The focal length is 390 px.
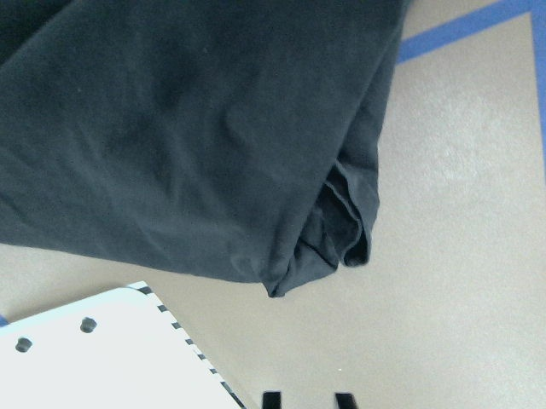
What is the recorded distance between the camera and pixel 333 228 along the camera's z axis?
8.87 inches

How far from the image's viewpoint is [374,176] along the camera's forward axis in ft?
0.704

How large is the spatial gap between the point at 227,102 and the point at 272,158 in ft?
0.116

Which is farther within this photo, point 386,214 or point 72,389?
point 72,389

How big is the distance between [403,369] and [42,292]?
27.5cm

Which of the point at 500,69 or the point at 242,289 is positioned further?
the point at 242,289

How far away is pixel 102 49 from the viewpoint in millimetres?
182

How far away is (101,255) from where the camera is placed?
0.804 feet

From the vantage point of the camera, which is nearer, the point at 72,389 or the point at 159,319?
the point at 159,319

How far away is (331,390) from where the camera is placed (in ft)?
1.071

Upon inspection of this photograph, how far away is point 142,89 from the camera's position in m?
0.192

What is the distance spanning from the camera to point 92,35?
0.584ft

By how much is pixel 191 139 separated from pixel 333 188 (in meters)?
0.078

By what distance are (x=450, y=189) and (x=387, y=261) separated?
0.060m

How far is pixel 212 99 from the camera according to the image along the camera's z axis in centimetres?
19.1

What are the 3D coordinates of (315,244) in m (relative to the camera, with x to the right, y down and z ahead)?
(0.024, 0.025, 0.232)

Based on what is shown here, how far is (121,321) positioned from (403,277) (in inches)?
8.00

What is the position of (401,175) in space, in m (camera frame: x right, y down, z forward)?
(0.072, -0.016, 0.222)

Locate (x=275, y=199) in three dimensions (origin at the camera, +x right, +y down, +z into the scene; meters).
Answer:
(0.001, -0.002, 0.211)

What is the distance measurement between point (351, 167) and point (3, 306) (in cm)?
26.8

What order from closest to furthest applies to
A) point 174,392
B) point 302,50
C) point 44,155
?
1. point 302,50
2. point 44,155
3. point 174,392

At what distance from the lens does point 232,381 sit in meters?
0.324

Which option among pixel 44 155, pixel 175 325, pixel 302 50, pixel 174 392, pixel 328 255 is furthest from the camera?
pixel 174 392
